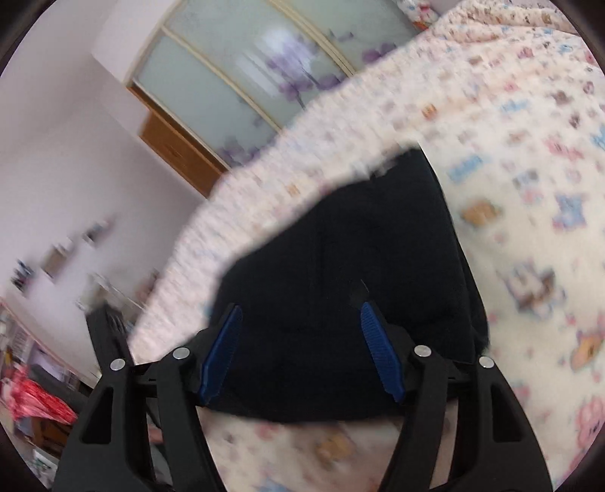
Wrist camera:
Prompt: Depth of pixel (487, 354) from the viewer, in meters?
Response: 0.087 metres

Prompt: What's the length of the vector from pixel (413, 236) to pixel (369, 191), in meters?
Response: 0.062 metres

Prompt: distance camera pixel (269, 270)
Report lengths in meters.
Response: 0.242 metres

Prompt: Determine whether pixel (451, 235) or pixel (193, 115) is closer to the camera.
Response: pixel (451, 235)

Prompt: Tell me the distance from the viewpoint to pixel (323, 227). Report lengths in meters.
Response: 0.208 metres

